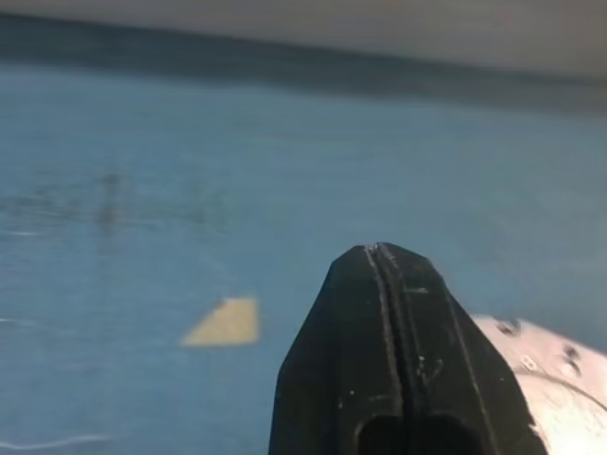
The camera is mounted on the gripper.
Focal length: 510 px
### How far away does pixel (435,320) sit from the point where this was shot? Tell me briefly.
Somewhere near 0.07 metres.

### How far away does pixel (468,264) sit from the point where this was shot? Tell me briefly.
Somewhere near 0.26 metres.

### How far away does pixel (434,126) sit from the point where this was shot? Tell me briefly.
Somewhere near 0.42 metres.

### How far away does pixel (277,239) sit from the point where this was shot? Tell me briefly.
Somewhere near 0.25 metres.

### How far away does pixel (539,283) sit from the point where this was shot? Tell me briefly.
Somewhere near 0.26 metres.

### How far away does pixel (181,306) sit from the point where this was shot? Tell me briefly.
Somewhere near 0.20 metres.

